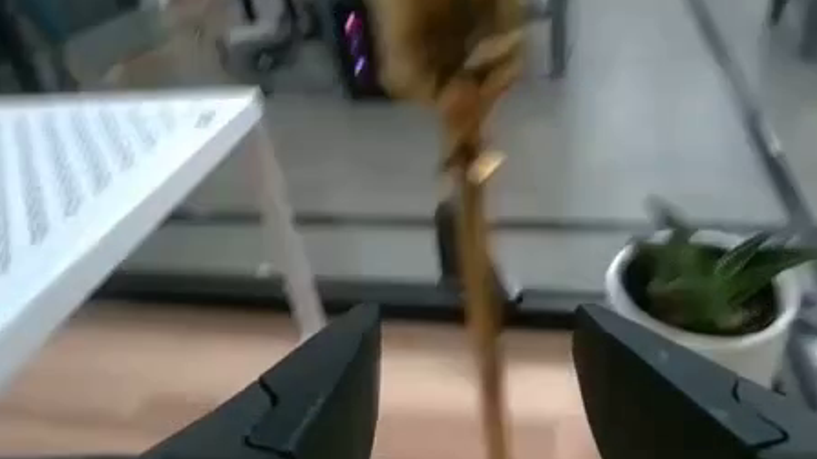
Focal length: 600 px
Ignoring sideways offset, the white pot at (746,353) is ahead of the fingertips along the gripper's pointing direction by 10.3 cm.
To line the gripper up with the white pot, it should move 11.2 cm to the right and 7.2 cm down.
